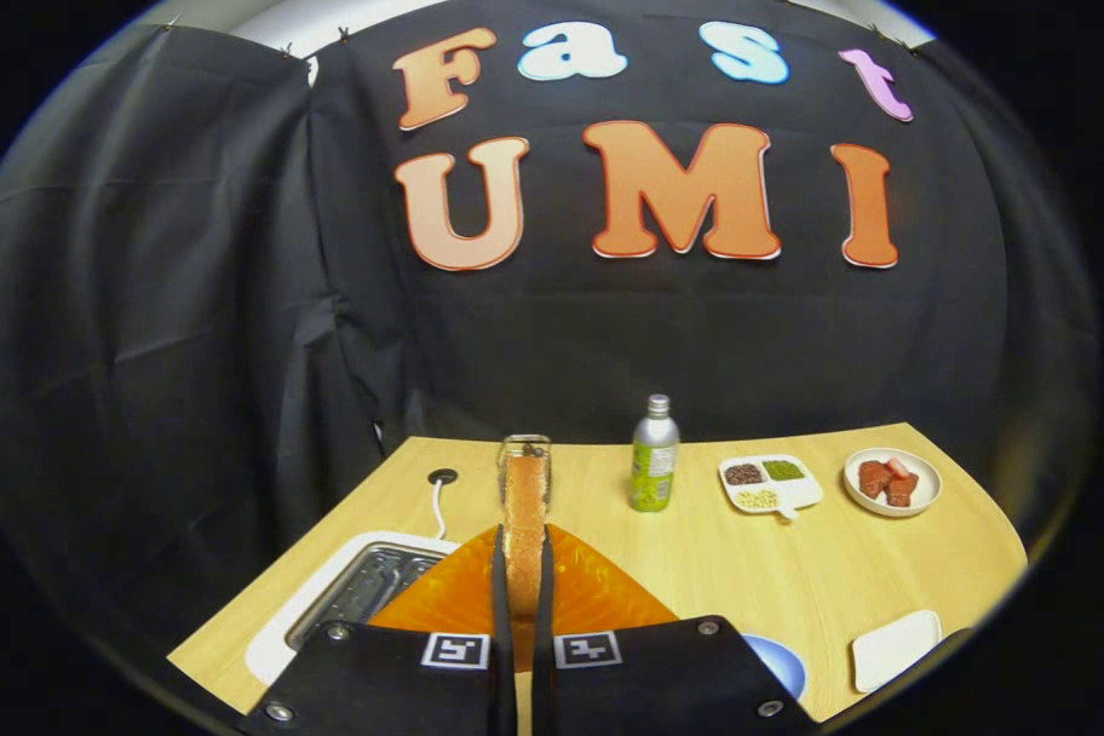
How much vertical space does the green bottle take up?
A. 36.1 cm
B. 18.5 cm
B
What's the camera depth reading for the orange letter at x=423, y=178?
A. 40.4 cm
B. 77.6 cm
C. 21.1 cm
B
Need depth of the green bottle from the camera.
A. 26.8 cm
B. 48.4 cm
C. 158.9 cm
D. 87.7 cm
B
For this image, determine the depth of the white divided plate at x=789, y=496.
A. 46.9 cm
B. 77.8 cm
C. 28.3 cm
A
